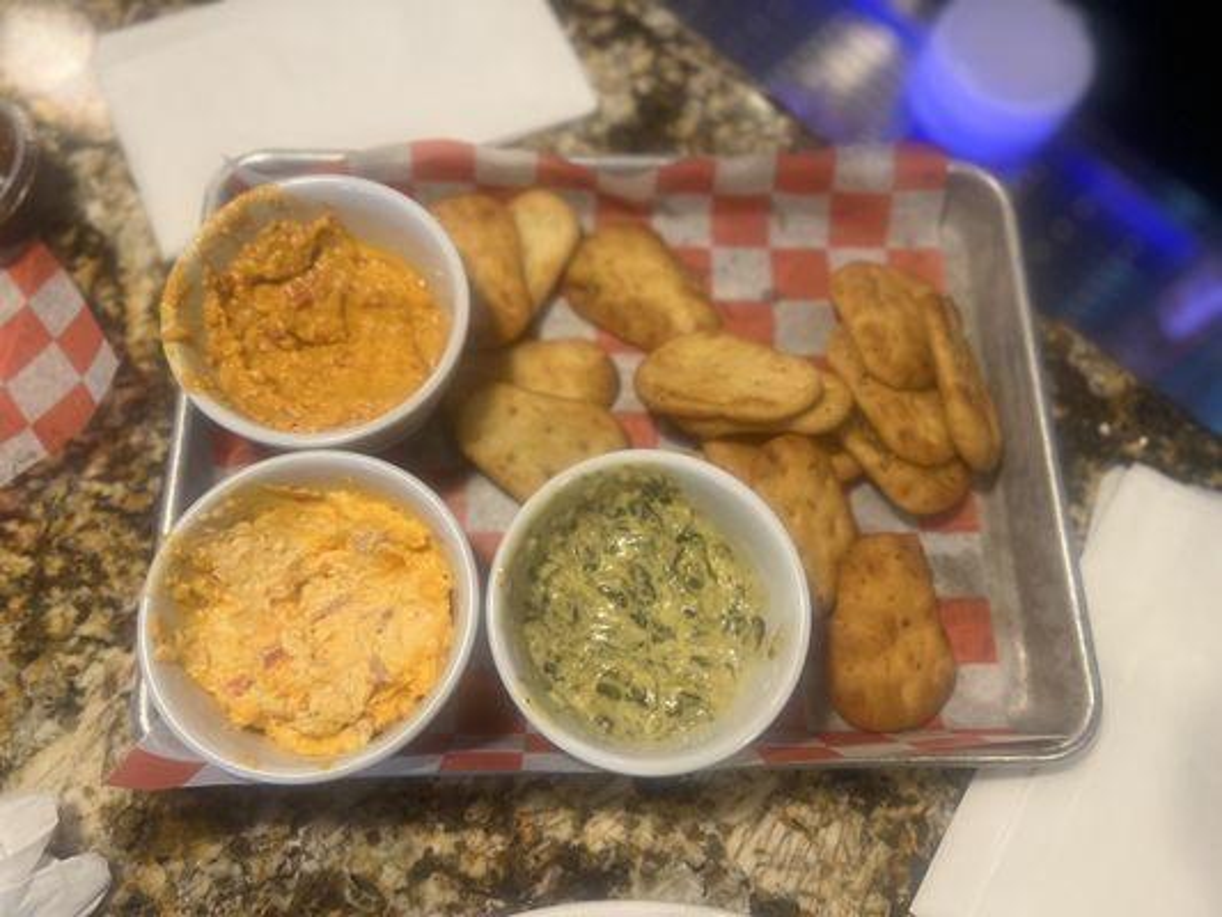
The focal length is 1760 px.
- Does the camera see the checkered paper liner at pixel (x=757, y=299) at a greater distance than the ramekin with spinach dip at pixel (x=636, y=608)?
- yes
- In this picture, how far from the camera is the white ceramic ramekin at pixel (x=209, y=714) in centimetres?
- about 54.5 cm
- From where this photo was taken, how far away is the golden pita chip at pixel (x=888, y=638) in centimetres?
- about 59.5 cm
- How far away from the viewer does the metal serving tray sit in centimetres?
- about 63.6 cm
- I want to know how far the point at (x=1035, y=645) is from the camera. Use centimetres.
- about 61.4 cm
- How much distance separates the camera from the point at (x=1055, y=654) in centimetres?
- about 60.2 cm
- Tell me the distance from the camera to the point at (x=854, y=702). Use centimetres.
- about 59.2 cm
